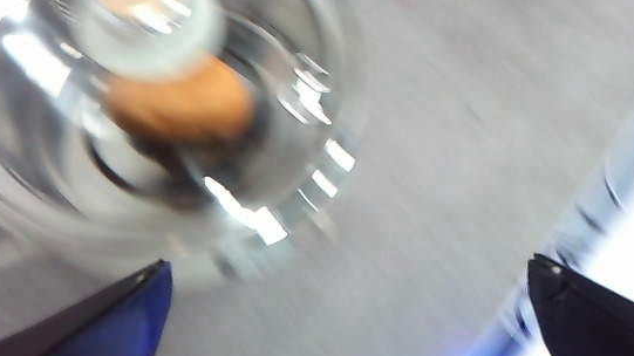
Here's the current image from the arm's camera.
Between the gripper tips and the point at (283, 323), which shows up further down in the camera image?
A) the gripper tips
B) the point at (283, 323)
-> B
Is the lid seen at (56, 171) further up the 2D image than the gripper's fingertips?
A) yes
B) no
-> A
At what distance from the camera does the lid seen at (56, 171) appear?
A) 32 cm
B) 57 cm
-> A
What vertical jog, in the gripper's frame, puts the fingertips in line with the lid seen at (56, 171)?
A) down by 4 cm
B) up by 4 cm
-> A
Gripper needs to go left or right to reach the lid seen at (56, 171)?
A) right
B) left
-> B
